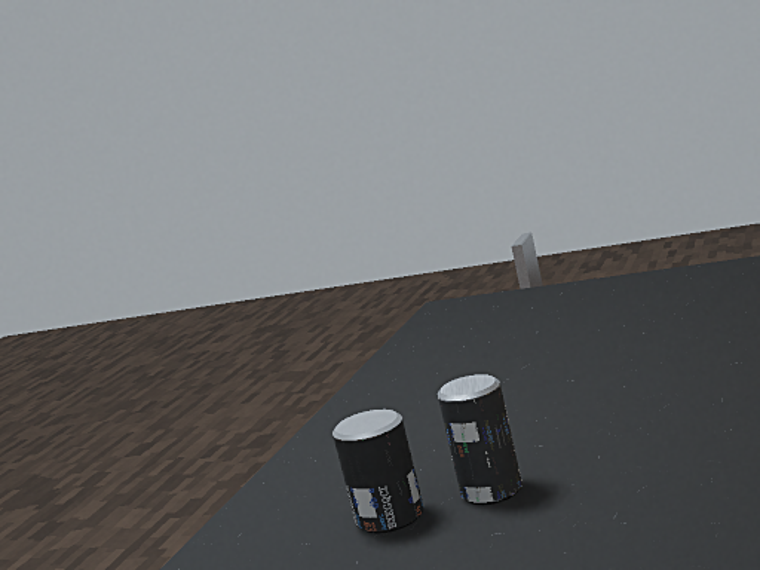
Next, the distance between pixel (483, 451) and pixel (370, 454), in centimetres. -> 12 cm
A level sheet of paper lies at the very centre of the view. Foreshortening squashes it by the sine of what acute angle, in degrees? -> 12°
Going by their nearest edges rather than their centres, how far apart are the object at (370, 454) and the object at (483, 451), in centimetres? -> 4 cm
